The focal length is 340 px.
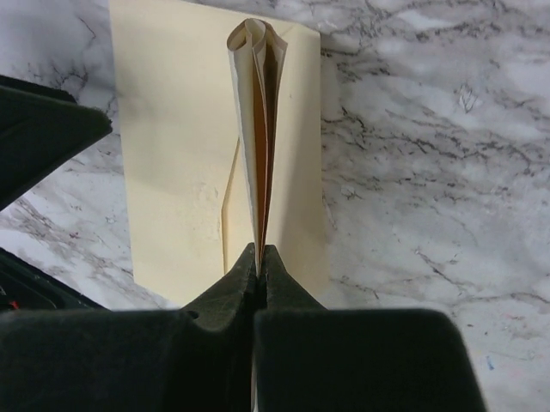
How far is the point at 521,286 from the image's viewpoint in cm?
16.6

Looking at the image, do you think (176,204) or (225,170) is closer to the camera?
(225,170)

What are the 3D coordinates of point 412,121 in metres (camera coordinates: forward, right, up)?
(0.153, 0.061, 0.040)

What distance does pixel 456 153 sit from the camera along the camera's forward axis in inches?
5.98

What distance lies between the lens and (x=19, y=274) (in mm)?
365

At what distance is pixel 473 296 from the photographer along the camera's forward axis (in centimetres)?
17.8

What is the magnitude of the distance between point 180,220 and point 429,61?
0.18 metres

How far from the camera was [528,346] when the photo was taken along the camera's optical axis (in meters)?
0.18

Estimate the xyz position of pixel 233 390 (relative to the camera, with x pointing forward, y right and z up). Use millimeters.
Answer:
(63, -8, -34)

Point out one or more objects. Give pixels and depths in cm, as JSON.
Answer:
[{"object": "letter", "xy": [258, 128], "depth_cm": 11.1}]

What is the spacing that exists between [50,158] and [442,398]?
18.4 centimetres

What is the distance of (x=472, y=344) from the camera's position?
190 mm

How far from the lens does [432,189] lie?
0.533 feet

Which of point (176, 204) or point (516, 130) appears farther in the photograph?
point (176, 204)

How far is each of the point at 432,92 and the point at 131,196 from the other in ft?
0.68

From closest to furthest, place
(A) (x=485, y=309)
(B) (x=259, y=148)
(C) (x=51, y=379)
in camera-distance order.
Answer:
(C) (x=51, y=379), (B) (x=259, y=148), (A) (x=485, y=309)

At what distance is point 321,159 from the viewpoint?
0.18m

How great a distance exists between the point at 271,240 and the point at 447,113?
11.5cm
